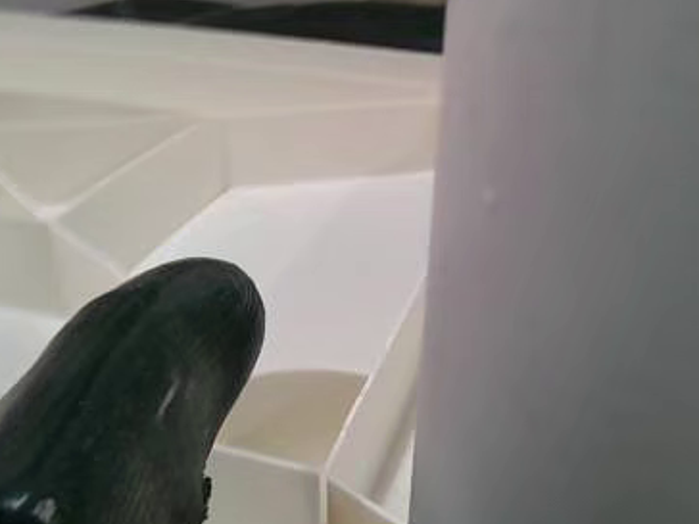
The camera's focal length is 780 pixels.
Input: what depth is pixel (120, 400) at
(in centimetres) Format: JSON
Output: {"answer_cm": 6.9}
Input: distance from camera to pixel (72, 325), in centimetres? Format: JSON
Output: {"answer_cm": 7.7}
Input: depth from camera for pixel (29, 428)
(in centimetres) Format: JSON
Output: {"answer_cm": 6.4}
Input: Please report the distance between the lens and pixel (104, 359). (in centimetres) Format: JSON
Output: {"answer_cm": 7.1}
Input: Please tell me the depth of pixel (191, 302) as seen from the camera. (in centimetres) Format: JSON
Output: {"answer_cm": 8.3}
